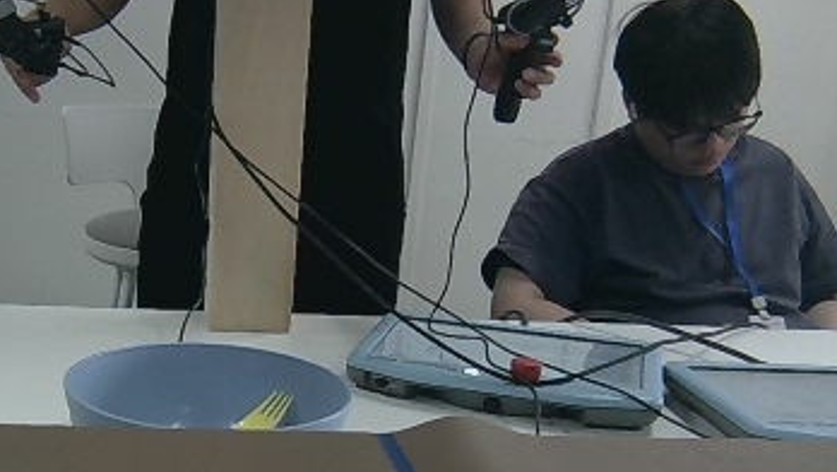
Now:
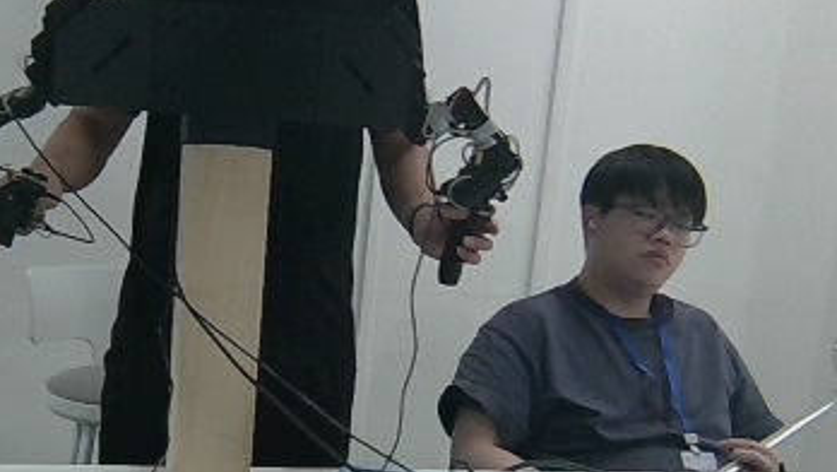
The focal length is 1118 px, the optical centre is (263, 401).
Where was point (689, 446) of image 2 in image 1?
[754, 306]
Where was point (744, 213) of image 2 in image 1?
[827, 53]
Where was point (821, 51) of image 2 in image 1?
out of view
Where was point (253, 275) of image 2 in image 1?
[297, 106]
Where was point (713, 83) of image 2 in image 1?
out of view
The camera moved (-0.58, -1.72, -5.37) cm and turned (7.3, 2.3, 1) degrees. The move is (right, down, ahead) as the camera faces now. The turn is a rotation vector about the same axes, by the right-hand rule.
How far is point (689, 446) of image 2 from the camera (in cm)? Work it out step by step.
In image 1: (754, 306)
Lens distortion: small
With the camera's turn undone = (754, 306) rotated by (-7.3, -2.3, -1) degrees = (699, 441)
Disparity in x = 699 - 689 = 10 px
Pixels from centre = 699 - 263 = 436 px
Depth = (focal length × move right - pixels from centre × move ahead) / disparity = (1118 × (-0.58) - 436 × (-5.37)) / 10 = (-648.44 - (-2341.32)) / 10 = 1692.88 / 10 = 169.3 cm
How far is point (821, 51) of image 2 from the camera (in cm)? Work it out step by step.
In image 1: out of view, so can't triangulate
Depth ≈ 264.1 cm
